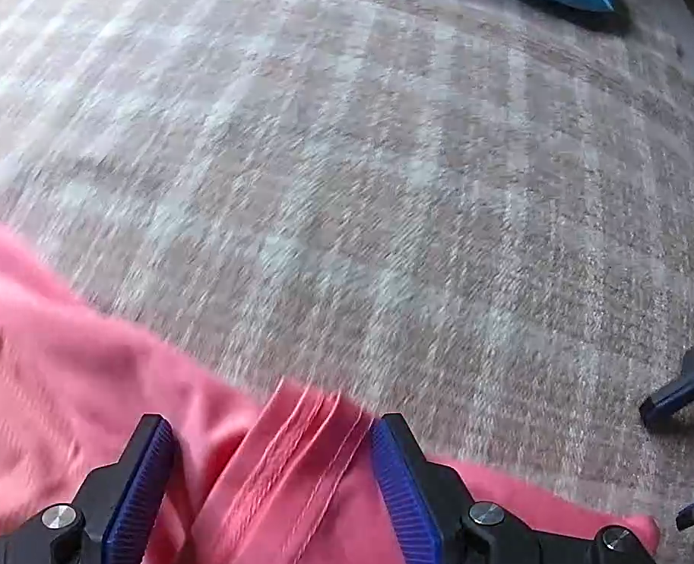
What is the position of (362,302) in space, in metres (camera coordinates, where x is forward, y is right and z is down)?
(0.158, 0.005, 0.007)

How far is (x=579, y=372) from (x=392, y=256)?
0.278 feet

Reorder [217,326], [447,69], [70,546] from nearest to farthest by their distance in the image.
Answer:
[70,546], [217,326], [447,69]

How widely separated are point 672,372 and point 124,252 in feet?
0.756

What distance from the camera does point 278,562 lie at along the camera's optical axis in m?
0.107

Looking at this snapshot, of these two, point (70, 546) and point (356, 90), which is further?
point (356, 90)

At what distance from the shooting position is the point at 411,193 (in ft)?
0.582

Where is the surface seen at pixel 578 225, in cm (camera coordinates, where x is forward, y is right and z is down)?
(18.8, 10.3, -2.5)

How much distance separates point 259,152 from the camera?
175 millimetres

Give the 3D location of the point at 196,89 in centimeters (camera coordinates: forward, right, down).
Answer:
(18.3, -6.3, -8.4)

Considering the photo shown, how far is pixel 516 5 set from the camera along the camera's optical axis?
0.798 feet

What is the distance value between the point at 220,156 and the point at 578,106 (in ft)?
0.609

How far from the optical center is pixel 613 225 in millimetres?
192

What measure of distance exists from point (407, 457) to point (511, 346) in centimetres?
7.8

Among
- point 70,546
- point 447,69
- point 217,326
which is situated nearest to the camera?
point 70,546

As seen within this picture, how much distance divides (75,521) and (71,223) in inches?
4.87

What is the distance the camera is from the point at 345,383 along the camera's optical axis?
0.146 meters

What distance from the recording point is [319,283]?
0.519ft

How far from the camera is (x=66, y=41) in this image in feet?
0.614

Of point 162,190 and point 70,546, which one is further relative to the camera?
point 162,190

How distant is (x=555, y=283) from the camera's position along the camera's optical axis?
0.175 m

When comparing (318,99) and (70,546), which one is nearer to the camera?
(70,546)

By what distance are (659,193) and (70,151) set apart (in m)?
0.285
